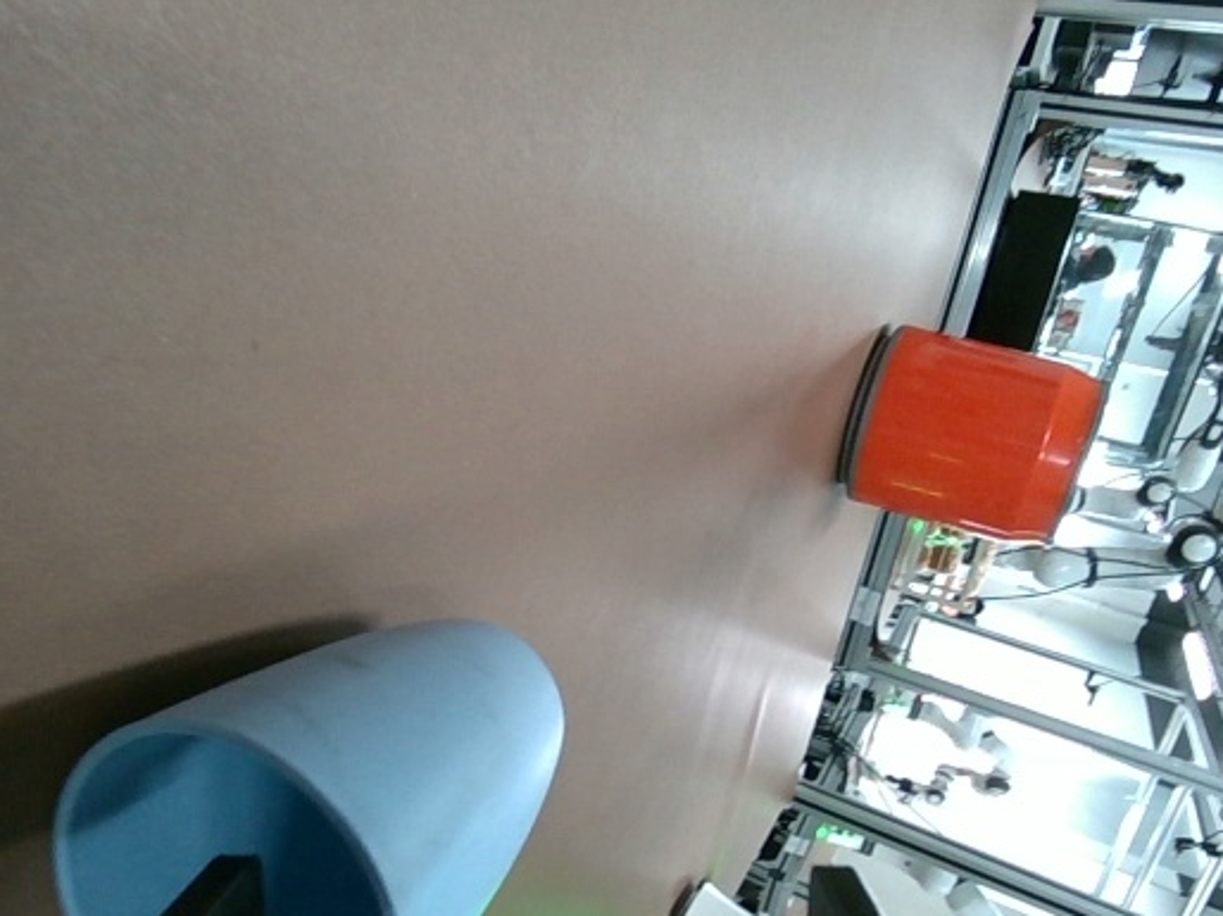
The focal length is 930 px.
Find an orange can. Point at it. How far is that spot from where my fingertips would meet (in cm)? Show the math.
Where the fingertips would meet: pixel (537, 915), depth ≈ 16.4 cm
Orange can: pixel (971, 431), depth ≈ 79.8 cm
Ahead = object depth - fingertip depth = 79.8 - 16.4 = 63.4 cm
Right of the fingertips ≈ 33.7 cm
Down from the fingertips ≈ -18.0 cm
Straight-line distance = √(ahead² + right² + down²) = √(63.4² + 33.7² + (-18.0)²) = 74.0 cm
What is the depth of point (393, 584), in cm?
25.7
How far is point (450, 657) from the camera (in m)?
0.218
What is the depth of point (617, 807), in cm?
54.9
